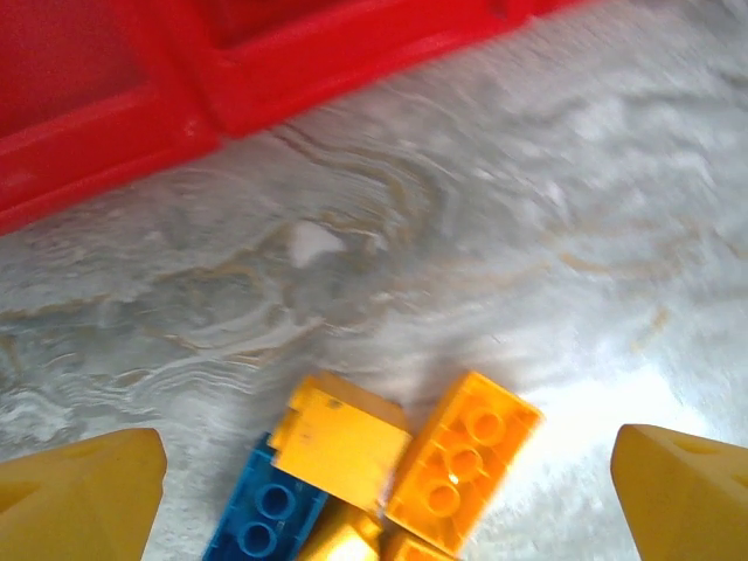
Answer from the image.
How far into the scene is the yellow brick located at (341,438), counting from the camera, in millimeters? Estimated at 161 millimeters.
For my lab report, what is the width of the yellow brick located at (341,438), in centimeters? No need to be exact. Approximately 4 centimeters.
